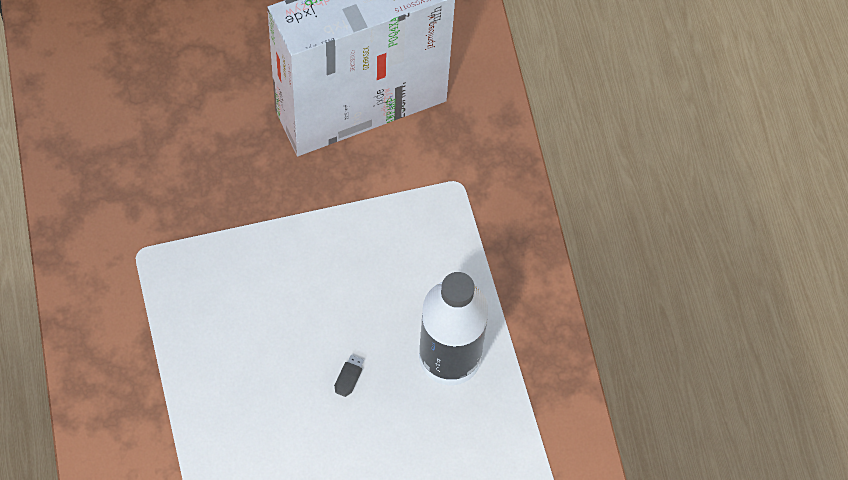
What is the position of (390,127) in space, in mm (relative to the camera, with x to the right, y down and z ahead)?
(-35, -118, 1969)

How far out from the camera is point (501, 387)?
1842 mm

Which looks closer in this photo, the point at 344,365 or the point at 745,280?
the point at 344,365

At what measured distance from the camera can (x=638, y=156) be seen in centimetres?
286.6

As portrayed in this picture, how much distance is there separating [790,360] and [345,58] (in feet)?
3.75

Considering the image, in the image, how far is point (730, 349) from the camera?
2729mm

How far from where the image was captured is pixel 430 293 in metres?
1.75

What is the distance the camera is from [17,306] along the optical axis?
2.72 metres

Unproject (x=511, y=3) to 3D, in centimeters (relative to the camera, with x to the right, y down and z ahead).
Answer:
(13.8, -37.4, 298.2)

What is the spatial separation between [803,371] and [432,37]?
1.09 meters

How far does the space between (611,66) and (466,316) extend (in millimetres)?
1282

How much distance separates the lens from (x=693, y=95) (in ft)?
9.57

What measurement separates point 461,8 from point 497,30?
0.155 feet

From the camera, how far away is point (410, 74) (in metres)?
1.90

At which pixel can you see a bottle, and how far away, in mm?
(453, 330), 1733 mm

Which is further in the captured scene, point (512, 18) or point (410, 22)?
point (512, 18)

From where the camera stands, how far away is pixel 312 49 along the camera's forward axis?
1779 mm
